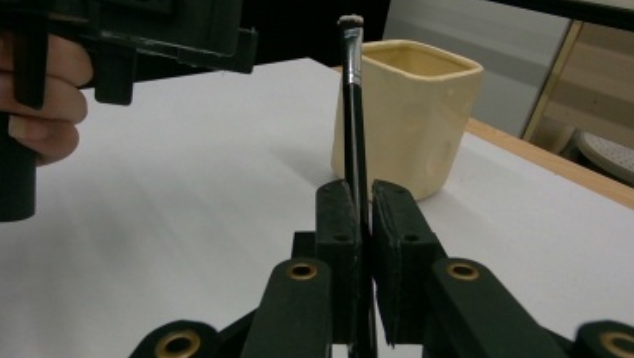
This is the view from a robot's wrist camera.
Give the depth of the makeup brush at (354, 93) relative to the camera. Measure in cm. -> 12.7 centimetres
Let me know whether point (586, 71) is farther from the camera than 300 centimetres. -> no
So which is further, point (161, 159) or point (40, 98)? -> point (161, 159)
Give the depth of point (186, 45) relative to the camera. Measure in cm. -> 12.2 centimetres
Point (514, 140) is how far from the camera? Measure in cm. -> 47.3 centimetres
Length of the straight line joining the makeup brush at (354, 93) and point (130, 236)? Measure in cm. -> 19.4 centimetres
